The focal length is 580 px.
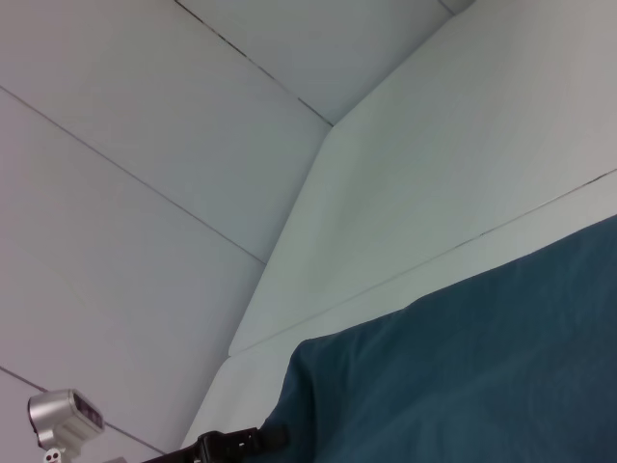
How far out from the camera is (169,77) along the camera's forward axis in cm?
113.4

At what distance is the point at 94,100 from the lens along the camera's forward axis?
3.433 ft

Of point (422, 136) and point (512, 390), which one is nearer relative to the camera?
point (512, 390)

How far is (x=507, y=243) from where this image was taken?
49.2 centimetres

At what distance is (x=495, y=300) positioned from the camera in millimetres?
463

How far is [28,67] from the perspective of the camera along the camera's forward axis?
3.296ft

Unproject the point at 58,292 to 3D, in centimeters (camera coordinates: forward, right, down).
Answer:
(91.8, -39.8, 9.1)

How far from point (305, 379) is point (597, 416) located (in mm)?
333

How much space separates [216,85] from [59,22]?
299 mm

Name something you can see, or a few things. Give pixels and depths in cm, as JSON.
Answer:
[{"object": "shirt", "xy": [482, 387], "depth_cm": 41.6}]

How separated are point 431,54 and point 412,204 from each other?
0.419m

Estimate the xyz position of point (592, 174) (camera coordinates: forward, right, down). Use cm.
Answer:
(45.4, 21.4, -4.6)

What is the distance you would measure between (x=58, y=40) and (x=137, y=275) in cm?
44.2

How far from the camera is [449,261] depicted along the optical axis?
55.5 cm

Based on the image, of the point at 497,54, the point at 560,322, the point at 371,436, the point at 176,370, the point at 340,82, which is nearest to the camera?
the point at 560,322

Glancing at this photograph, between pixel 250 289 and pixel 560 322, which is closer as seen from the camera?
pixel 560 322

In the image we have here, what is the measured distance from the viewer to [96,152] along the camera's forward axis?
102.1 cm

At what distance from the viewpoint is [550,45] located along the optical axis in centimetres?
64.4
